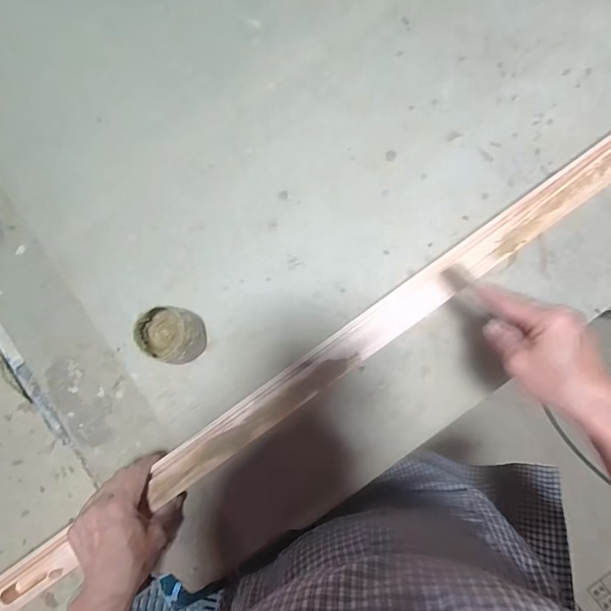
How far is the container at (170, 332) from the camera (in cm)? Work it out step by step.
Edges: (133, 335), (207, 335)
Real size ≈ 8.2 cm
Apparent size = 207 - 133 = 74 px
Focal length ≈ 420 px
Depth = focal length · real size / apparent size = 420 · 8.2 / 74 = 46.5 cm
